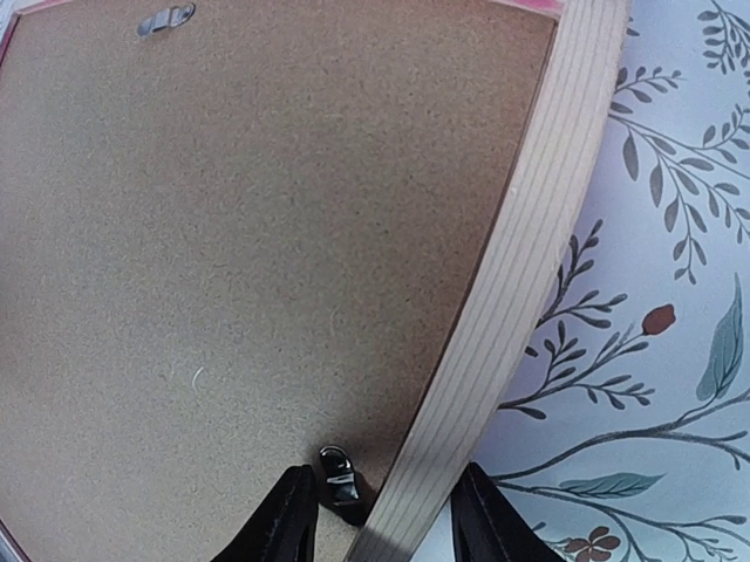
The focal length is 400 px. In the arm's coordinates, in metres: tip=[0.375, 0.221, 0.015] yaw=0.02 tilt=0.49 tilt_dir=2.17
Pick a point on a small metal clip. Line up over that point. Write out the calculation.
Small metal clip: at (172, 16)
Where the gripper would land: (382, 483)
Offset right in the image ≈ -0.073 m
Offset up in the image ≈ 0.147 m
Image right, in the arm's axes = (cos(yaw), sin(yaw)) = (cos(0.02), sin(0.02)) = (1.000, 0.020)
Image up, in the arm's axes = (-sin(yaw), cos(yaw)) = (-0.020, 1.000)
Move = offset right · image right + offset up · image up = -0.073 · (1.000, 0.020) + 0.147 · (-0.020, 1.000) = (-0.076, 0.146) m
Goal = tip + move = (0.375, 0.221) + (-0.076, 0.146) = (0.299, 0.367) m
Length of the move = √((-0.076)² + 0.146²) = 0.165 m
Already lined up (within 0.02 m)? 0.165 ≥ 0.02, so no
